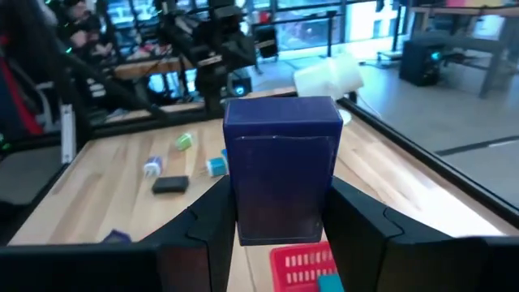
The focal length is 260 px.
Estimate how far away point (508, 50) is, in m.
2.492
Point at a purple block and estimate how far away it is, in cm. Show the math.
Position in the image: (282, 169)
Endpoints: (229, 172), (333, 168)
Span in pixels = sqrt((333 - 229)^2 + (172 - 168)^2) = 104 px
Real span: about 3.5 cm
Depth = focal length * real span / span in pixels = 260 * 3.5 / 104 = 8.8 cm
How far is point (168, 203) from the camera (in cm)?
46.1
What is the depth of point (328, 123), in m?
0.078
